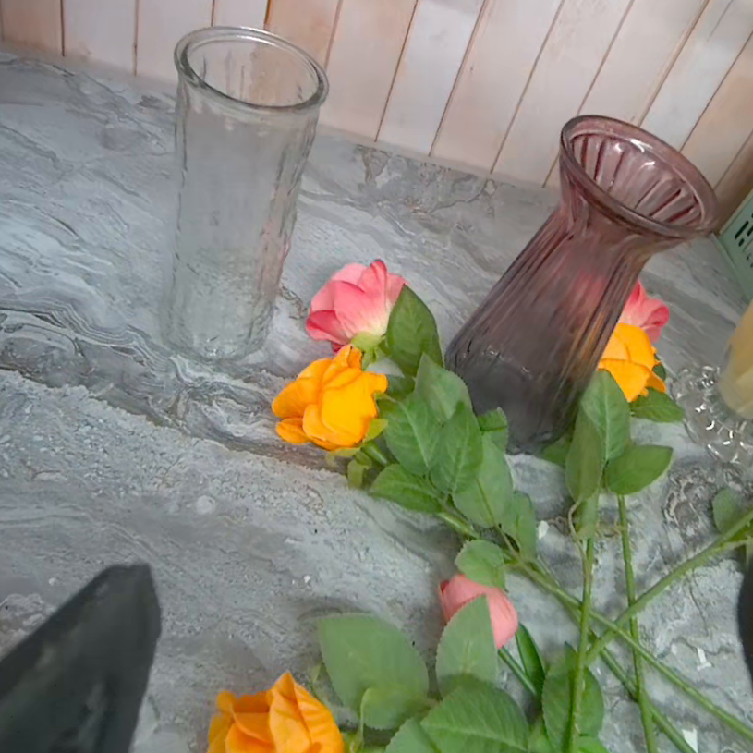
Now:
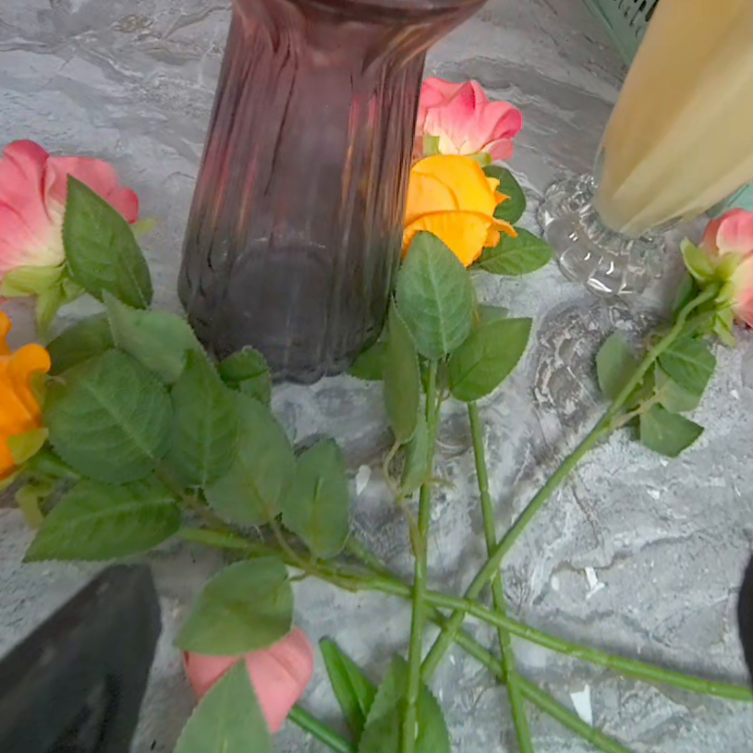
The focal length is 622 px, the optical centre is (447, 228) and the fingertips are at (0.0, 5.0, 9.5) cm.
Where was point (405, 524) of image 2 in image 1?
[574, 566]
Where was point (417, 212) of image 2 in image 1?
[603, 356]
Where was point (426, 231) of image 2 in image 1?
[606, 370]
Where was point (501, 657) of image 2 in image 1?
[635, 680]
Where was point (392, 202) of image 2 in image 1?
[589, 348]
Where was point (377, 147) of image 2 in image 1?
[593, 309]
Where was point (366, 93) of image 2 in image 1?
[600, 275]
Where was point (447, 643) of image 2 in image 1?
[596, 656]
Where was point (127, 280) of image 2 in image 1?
[430, 352]
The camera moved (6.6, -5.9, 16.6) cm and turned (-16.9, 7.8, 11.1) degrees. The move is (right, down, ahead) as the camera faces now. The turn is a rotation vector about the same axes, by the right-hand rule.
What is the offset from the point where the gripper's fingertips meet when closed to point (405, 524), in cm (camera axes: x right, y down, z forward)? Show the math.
In image 1: (574, 566)
Lens distortion: small
With the camera's turn undone = (574, 566) rotated by (16.9, -7.8, -11.1) degrees = (518, 334)
Disparity in y = 334 − 524 = -190 px
Pixels from centre = 334 − 228 = 106 px
Depth = (focal length × move down − pixels from centre × move ahead) ÷ disparity = (622 × (-5.9) − 106 × 16.6) ÷ (-190) = (-3669.8 − 1759.6) ÷ (-190) = -5429.4 ÷ (-190) = 28.6 cm
Right of the camera ≈ -1.9 cm
Down from the camera ≈ 12.8 cm
Offset = (right, down, depth) − fingertips = (-1.9, 12.8, 28.6) − (0.0, 5.0, 9.5) = (-1.9, 7.8, 19.1) cm
If I closed now, would that point be between the fingertips? no
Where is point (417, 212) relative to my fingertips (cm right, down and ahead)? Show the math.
In image 1: (603, 356)
Lens distortion: small
With the camera's turn undone = (603, 356) rotated by (16.9, -7.8, -11.1) degrees = (518, 147)
Disparity in x = 518 − 417 = 101 px
Pixels from centre = 518 − 447 = 71 px
Depth = (focal length × move right − pixels from centre × move ahead) ÷ disparity = (622 × 6.6 − 71 × 16.6) ÷ 101 = (4105.2 − 1178.6) ÷ 101 = 2926.6 ÷ 101 = 29.0 cm
Right of the camera = (x − centre x) × depth ÷ focal length = (417 − 447) × 29.0 ÷ 622 = -1.4 cm
Down from the camera = (y − centre y) × depth ÷ focal length = (212 − 228) × 29.0 ÷ 622 = -0.7 cm
Offset = (right, down, depth) − fingertips = (-1.4, -0.7, 29.0) − (0.0, 5.0, 9.5) = (-1.4, -5.7, 19.5) cm
If I closed now, would that point be between the fingertips? no
